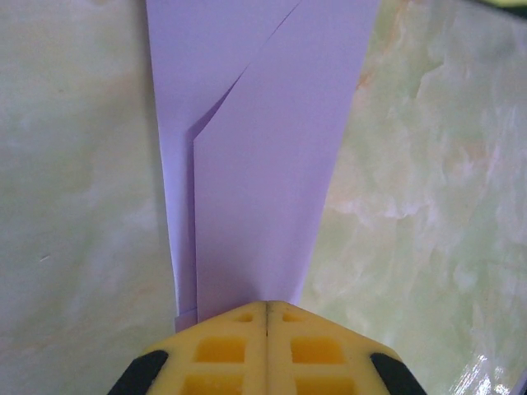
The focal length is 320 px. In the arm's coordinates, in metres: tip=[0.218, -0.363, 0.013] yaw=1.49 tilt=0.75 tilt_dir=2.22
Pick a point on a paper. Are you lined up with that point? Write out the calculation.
Paper: at (263, 164)
Going straight down, the gripper lands at: (265, 297)
Offset right in the image: about -0.002 m
Offset up in the image: about 0.039 m
Image right, in the arm's axes = (cos(yaw), sin(yaw)) = (cos(1.49), sin(1.49)) = (0.081, 0.997)
Image up, in the arm's axes = (-sin(yaw), cos(yaw)) = (-0.997, 0.081)
Move = offset right * image right + offset up * image up = -0.002 * (0.081, 0.997) + 0.039 * (-0.997, 0.081) = (-0.039, 0.001) m
Goal = tip + move = (0.218, -0.363) + (-0.039, 0.001) = (0.179, -0.362) m
Length of the move = sqrt((-0.039)^2 + 0.001^2) = 0.039 m
Lined up (within 0.02 m)? 0.039 >= 0.02, so no
